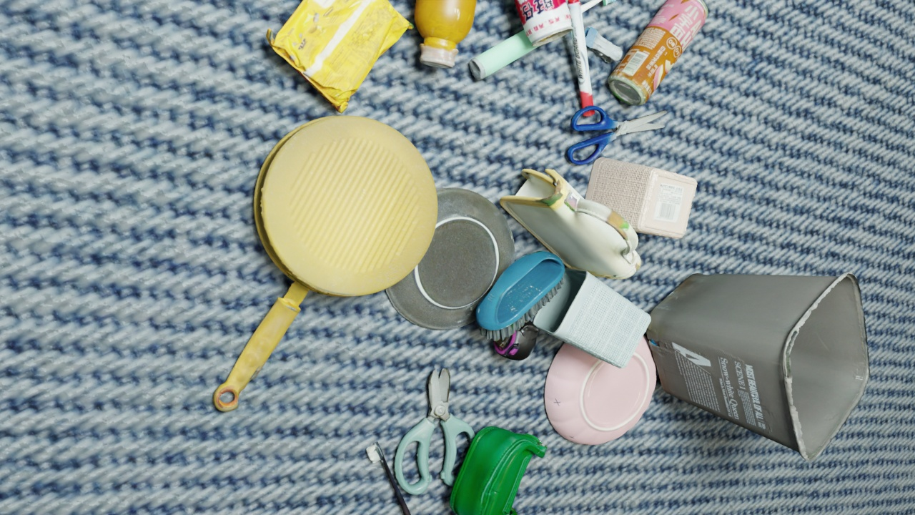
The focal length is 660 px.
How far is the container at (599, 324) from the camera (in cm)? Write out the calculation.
Edge pixels: (553, 296), (638, 344)
True span across the line of sight ≈ 12.6 cm
Span in the image = √((638 − 553)² + (344 − 296)²) = 98 px
Depth = focal length × true span / span in the image = 660 × 12.6 / 98 = 84.9 cm
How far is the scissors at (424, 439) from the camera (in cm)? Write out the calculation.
Edge pixels: (448, 372), (399, 485)
True span across the line of sight ≈ 15.9 cm
Span in the image = √((448 − 399)² + (485 − 372)²) = 123 px
Depth = focal length × true span / span in the image = 660 × 15.9 / 123 = 85.3 cm
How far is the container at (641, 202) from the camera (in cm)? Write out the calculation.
Edge pixels: (587, 186), (690, 212)
True span across the line of sight ≈ 13.7 cm
Span in the image = √((690 − 587)² + (212 − 186)²) = 106 px
Depth = focal length × true span / span in the image = 660 × 13.7 / 106 = 85.3 cm
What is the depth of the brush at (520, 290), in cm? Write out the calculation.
Edge pixels: (557, 256), (481, 333)
True span across the line of sight ≈ 13.3 cm
Span in the image = √((557 − 481)² + (333 − 256)²) = 108 px
Depth = focal length × true span / span in the image = 660 × 13.3 / 108 = 81.3 cm
